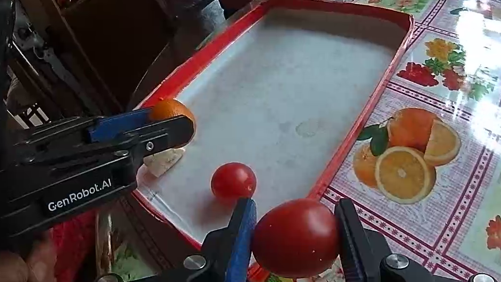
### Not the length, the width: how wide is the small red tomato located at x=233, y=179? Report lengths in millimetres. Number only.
33

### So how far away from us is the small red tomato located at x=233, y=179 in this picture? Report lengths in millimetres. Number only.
199

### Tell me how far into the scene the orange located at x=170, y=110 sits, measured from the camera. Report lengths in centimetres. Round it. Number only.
20

